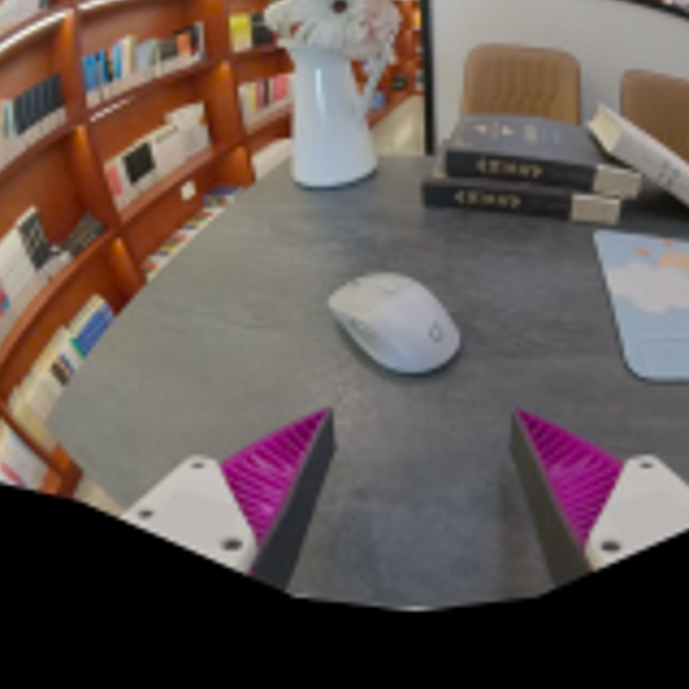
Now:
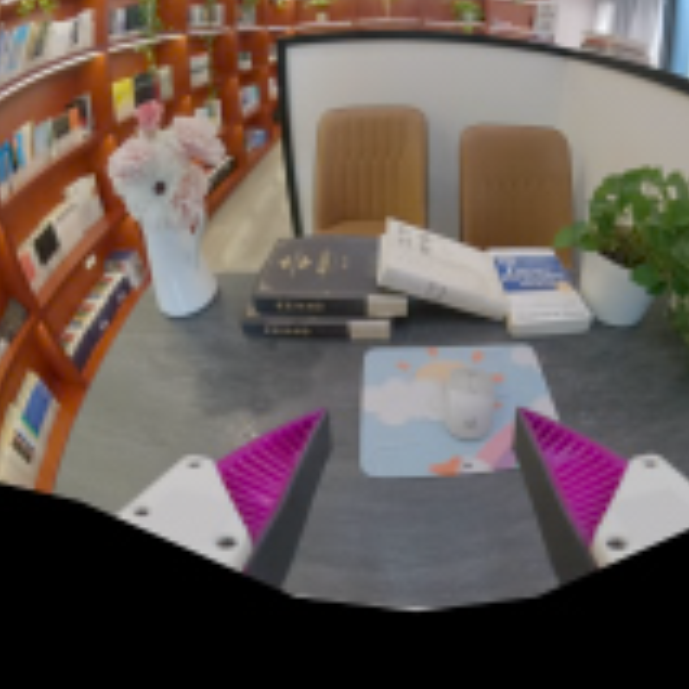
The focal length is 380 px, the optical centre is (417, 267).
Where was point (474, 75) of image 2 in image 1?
[622, 30]
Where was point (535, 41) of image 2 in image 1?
[675, 6]
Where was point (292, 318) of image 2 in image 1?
[497, 183]
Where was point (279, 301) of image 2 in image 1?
[483, 158]
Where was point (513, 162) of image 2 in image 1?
[672, 112]
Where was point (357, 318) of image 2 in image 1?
[582, 191]
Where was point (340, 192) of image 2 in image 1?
hidden
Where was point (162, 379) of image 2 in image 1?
[293, 246]
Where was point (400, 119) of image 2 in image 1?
[553, 61]
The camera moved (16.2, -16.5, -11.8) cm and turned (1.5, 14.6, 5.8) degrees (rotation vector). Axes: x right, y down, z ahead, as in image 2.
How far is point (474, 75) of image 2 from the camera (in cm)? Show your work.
In image 1: (622, 30)
Lens distortion: too large to triangulate
Depth: about 132.7 cm
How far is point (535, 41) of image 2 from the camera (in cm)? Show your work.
In image 1: (675, 6)
Lens distortion: too large to triangulate
Depth: about 123.6 cm
